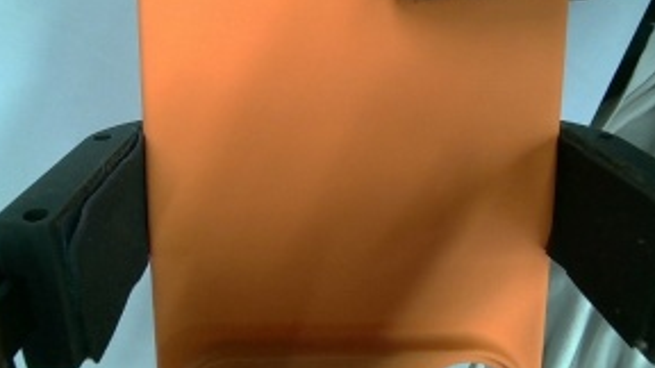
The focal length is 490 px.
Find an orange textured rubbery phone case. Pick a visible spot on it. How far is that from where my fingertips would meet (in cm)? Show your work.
Where the fingertips would meet: at (361, 178), depth ≈ 11.2 cm
Orange textured rubbery phone case: at (353, 103), depth ≈ 8.4 cm
Ahead = object depth − fingertip depth = 8.4 − 11.2 = -2.8 cm
Right of the fingertips ≈ -0.4 cm
Down from the fingertips ≈ -1.4 cm
Total distance = √(ahead² + right² + down²) = √((-2.8)² + (-0.4)² + (-1.4)²) = 3.2 cm
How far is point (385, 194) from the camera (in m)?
0.09
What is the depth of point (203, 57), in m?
0.08
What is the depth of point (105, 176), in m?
0.08
